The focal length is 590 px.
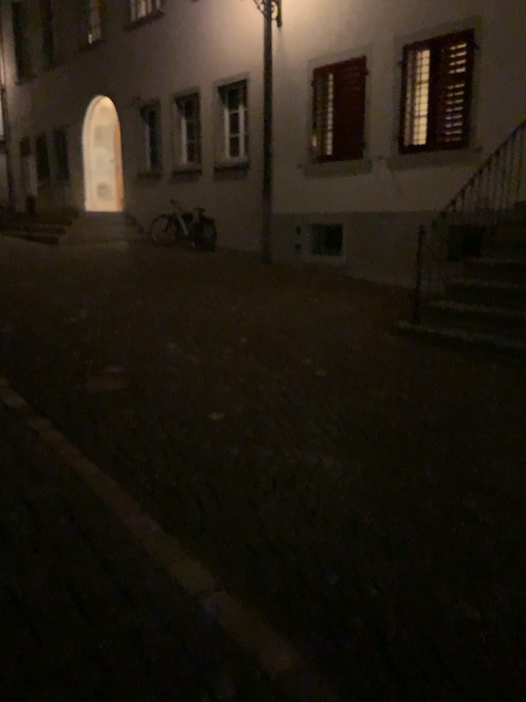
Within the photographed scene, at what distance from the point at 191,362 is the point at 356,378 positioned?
134 cm

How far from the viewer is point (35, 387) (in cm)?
417

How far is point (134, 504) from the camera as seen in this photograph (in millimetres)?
2732

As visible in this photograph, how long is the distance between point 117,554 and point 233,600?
53 cm

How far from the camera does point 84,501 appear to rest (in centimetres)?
272

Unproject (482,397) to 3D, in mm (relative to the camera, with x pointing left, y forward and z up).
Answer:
(-1605, 4301, -396)

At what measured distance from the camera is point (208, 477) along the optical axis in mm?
3027

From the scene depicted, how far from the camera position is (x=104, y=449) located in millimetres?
3246

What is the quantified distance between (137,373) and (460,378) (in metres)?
2.55

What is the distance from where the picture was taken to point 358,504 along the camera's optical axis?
2830 mm

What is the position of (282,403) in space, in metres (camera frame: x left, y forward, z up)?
(-0.14, 4.03, -0.41)

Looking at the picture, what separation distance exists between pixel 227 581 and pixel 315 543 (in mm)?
453

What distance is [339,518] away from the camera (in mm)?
2713

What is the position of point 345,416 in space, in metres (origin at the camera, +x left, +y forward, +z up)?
(-0.55, 3.86, -0.48)

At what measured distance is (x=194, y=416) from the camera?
375 cm

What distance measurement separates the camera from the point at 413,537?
2.59 m
